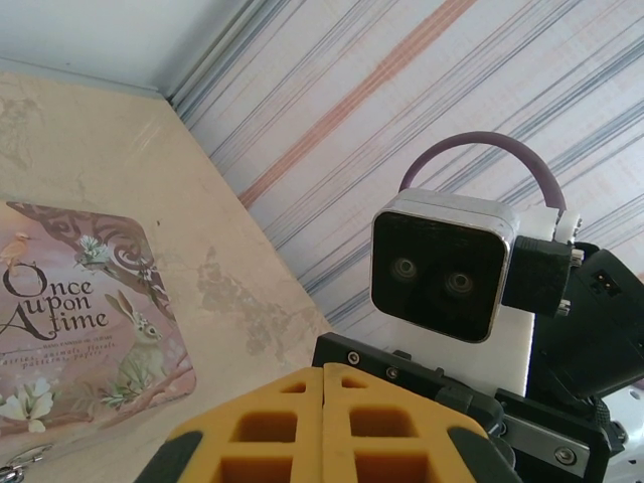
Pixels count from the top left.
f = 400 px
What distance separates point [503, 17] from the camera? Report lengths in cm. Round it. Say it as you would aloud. Fifty-nine centimetres
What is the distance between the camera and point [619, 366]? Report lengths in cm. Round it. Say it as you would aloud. Fifteen centimetres
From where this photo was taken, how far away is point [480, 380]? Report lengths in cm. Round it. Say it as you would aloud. Fourteen centimetres
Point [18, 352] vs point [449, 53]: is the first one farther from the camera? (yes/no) No
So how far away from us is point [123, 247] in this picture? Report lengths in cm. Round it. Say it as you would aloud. Thirty-five centimetres
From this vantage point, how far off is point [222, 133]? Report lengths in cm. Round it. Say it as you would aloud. Seventy-eight centimetres
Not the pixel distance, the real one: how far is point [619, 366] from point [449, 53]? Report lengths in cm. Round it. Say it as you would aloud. Sixty centimetres
